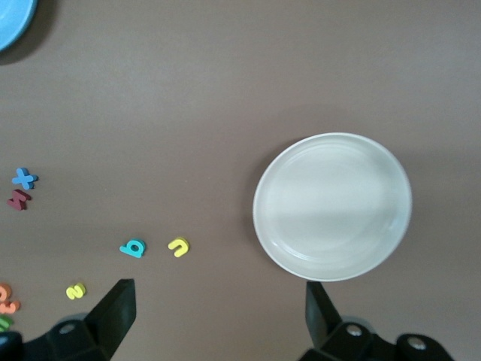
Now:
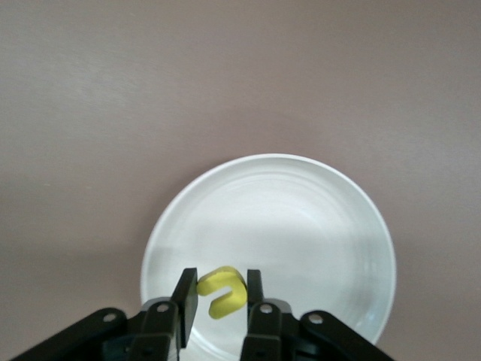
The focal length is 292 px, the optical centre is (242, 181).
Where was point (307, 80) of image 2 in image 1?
[328, 77]
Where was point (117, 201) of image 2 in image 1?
[226, 183]
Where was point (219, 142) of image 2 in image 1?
[279, 134]
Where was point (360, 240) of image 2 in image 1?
[383, 175]
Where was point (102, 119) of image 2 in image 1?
[206, 137]
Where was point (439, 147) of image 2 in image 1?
[435, 98]
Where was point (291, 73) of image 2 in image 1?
[317, 75]
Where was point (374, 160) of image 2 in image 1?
[386, 119]
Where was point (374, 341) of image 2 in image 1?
[401, 235]
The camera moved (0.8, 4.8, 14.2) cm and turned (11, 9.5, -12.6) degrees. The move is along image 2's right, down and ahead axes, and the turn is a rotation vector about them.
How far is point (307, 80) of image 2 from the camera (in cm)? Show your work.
Match in image 1: (328, 77)
Lens distortion: small
With the camera's turn undone = (328, 77) rotated by (-11, -9.5, 12.6) degrees = (288, 153)
Disparity in y = 153 - 80 = 73 px
Pixels from centre = 153 - 181 = -28 px
Depth = (focal length * move down - pixels from centre * move ahead) / disparity = (292 * 4.8 - (-28) * 14.2) / 73 = (1401.6 - (-397.6)) / 73 = 1799.2 / 73 = 24.6 cm
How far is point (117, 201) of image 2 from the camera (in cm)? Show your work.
Match in image 1: (226, 183)
Lens distortion: small
With the camera's turn undone = (226, 183) rotated by (-11, -9.5, 12.6) degrees = (170, 231)
Disparity in x = 170 - 117 = 53 px
Pixels from centre = 170 - 242 = -72 px
Depth = (focal length * move right - pixels from centre * move ahead) / disparity = (292 * 0.8 - (-72) * 14.2) / 53 = (233.6 - (-1022.4)) / 53 = 1256 / 53 = 23.7 cm
